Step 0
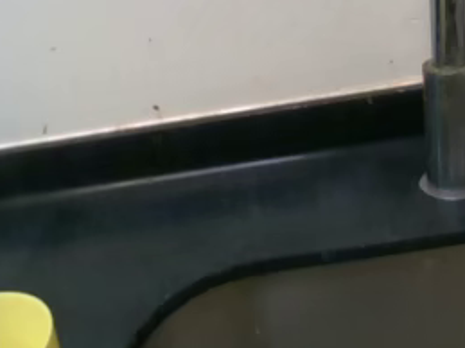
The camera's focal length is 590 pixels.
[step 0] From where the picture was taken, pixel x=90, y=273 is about 16.7 in away.
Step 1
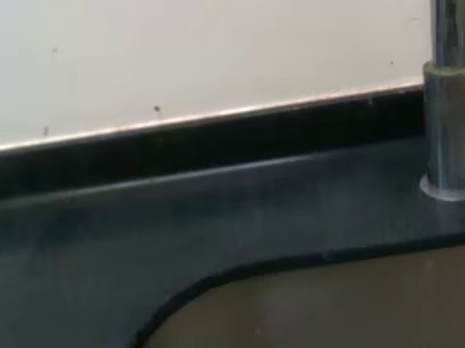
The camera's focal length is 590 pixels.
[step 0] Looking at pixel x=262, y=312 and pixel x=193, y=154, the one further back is pixel x=193, y=154.
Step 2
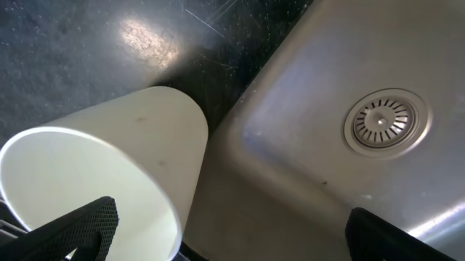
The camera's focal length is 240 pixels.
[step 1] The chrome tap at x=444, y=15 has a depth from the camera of 14.2 in.
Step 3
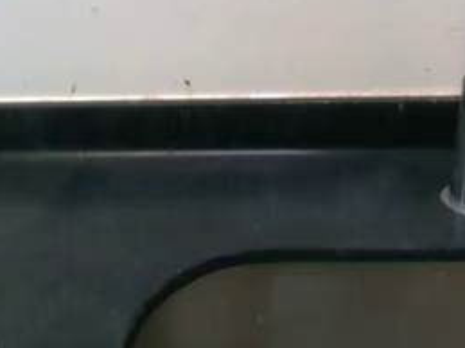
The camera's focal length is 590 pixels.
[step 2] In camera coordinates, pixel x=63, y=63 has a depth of 6.4 in.
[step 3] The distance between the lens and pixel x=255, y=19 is 18.5 in.
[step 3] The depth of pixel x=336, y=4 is 18.0 in.
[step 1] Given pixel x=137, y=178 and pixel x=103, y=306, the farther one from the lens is pixel x=137, y=178.
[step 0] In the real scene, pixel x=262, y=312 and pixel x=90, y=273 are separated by 4.9 in, point to point.
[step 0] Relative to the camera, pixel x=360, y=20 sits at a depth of 18.2 in.
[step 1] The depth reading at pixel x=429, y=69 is 15.0 in.
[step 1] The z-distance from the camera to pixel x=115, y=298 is 15.5 in.
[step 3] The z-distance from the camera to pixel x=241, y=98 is 19.6 in.
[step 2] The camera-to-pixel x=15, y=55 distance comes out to 6.4 in.
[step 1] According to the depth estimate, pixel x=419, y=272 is 15.1 in from the camera.
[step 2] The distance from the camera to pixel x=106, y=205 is 3.6 in.
